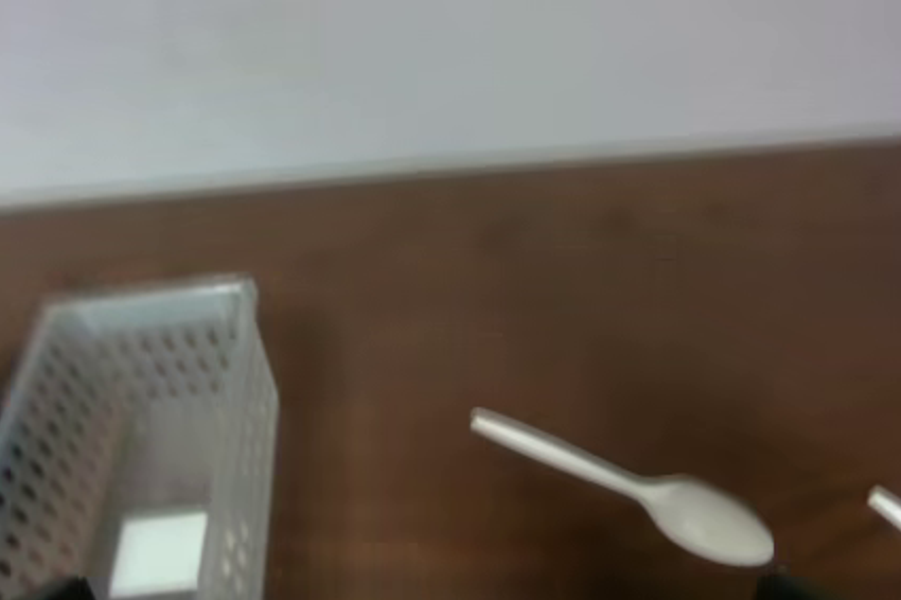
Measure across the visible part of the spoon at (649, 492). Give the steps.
Actual span ≈ 16.7 cm
Edge pixels: (483, 409), (773, 554)
Span in pixels = √((773 - 483)² + (554 - 409)²) = 324 px
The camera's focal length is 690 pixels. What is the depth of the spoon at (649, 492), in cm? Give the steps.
Depth = focal length × actual span / span in pixels = 690 × 16.7 / 324 = 35.6 cm
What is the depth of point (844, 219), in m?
0.47
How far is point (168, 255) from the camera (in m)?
0.54
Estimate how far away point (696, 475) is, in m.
0.37
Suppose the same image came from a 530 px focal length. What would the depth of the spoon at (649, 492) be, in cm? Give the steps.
Depth = focal length × actual span / span in pixels = 530 × 16.7 / 324 = 27.3 cm
